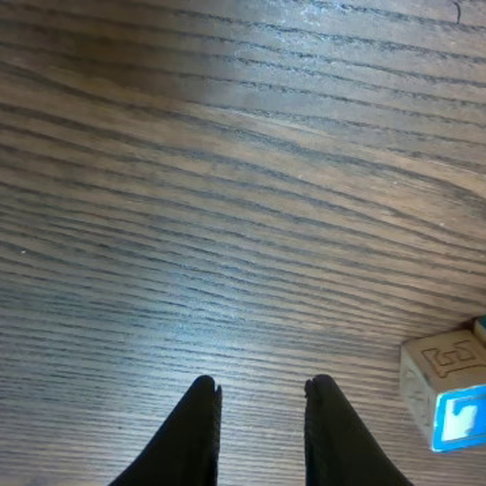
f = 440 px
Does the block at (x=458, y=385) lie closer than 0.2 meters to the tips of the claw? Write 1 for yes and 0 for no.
1
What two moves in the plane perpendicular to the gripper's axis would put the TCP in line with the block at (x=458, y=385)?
right by 0.071 meters; down by 0.039 meters
